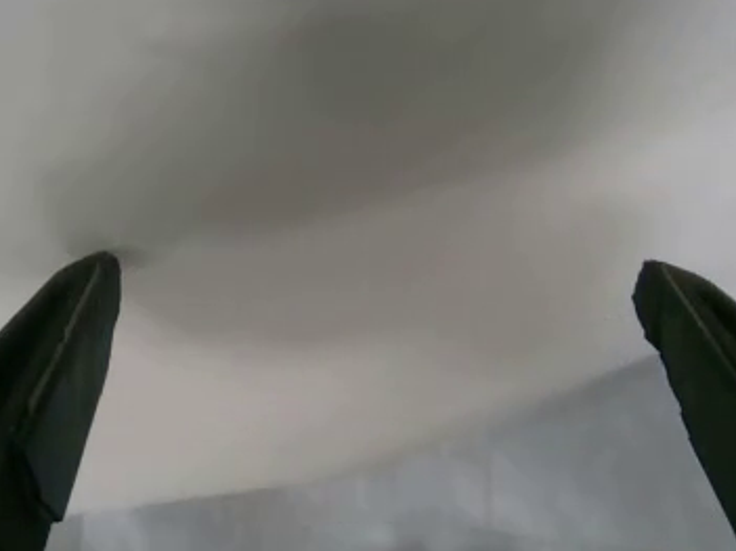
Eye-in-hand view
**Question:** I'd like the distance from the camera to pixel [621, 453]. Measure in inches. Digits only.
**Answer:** 23.9

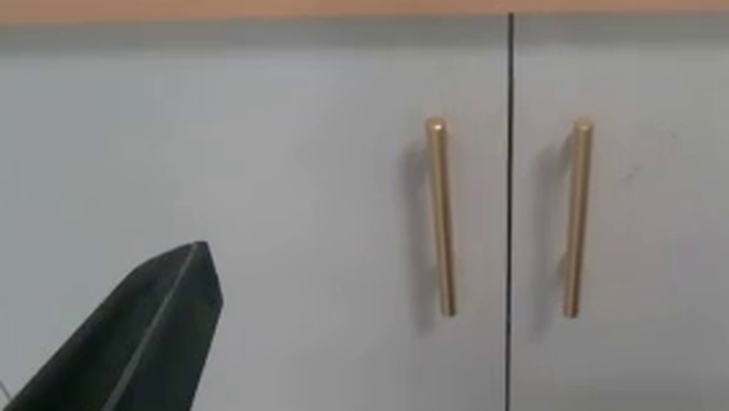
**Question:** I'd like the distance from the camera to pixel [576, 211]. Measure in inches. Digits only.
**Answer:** 18.2

